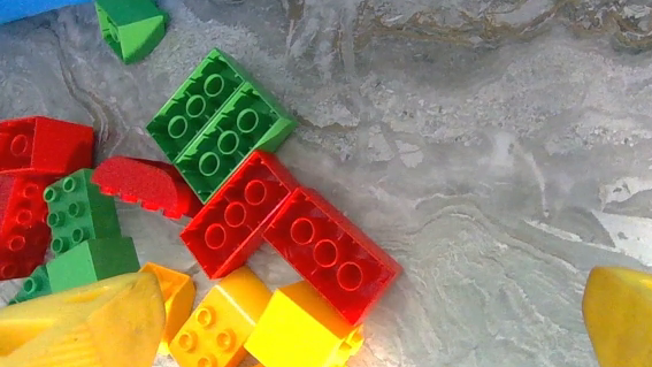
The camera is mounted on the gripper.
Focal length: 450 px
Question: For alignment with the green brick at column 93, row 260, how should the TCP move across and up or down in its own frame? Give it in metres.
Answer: Left 0.152 metres, down 0.100 metres

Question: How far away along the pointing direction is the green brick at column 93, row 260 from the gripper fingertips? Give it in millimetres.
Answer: 119 millimetres

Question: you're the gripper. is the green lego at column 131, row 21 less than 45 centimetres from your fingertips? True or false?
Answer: True

